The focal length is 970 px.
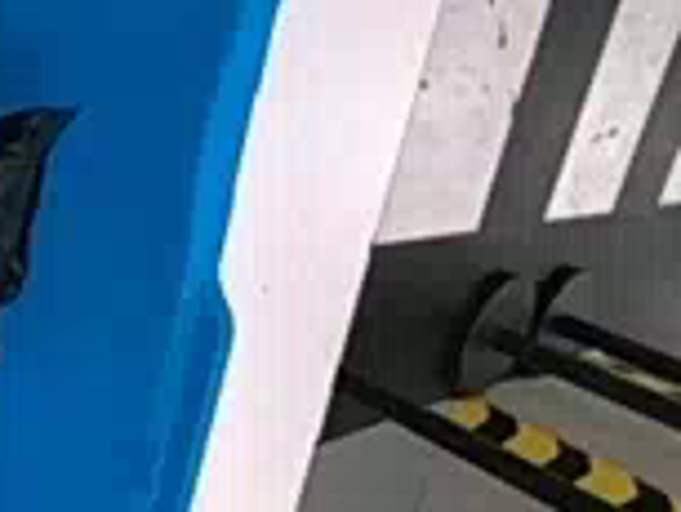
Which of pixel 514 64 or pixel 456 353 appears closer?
pixel 514 64

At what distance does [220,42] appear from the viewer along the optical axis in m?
0.226

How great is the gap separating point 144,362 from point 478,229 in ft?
6.723

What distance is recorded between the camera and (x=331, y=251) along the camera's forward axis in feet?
1.357

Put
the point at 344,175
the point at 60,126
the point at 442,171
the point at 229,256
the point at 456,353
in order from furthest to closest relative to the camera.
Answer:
the point at 456,353, the point at 442,171, the point at 344,175, the point at 229,256, the point at 60,126

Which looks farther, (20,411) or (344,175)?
(344,175)

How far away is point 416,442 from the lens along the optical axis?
8.017 feet

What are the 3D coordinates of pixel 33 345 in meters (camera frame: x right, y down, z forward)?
(-0.086, 0.025, 0.262)

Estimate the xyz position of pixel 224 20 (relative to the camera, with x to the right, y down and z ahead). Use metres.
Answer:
(-0.027, -0.054, 0.224)

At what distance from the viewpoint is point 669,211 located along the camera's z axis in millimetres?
3229

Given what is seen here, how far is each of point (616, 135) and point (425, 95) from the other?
947 mm

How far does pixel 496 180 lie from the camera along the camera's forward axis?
2.253m

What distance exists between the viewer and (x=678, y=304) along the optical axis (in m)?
3.725

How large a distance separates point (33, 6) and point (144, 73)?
3.8 cm

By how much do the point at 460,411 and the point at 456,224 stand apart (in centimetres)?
56.7

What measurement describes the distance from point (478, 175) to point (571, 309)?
0.821m

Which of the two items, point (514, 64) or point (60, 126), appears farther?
point (514, 64)

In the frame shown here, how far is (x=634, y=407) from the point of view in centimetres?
227.0

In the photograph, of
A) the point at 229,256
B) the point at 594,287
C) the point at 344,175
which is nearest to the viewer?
the point at 229,256

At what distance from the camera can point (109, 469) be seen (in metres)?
0.258

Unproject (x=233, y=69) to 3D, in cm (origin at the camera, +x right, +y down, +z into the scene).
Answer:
(-2.6, -4.3, 22.8)

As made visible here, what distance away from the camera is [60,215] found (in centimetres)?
25.1

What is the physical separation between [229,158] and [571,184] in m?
2.411
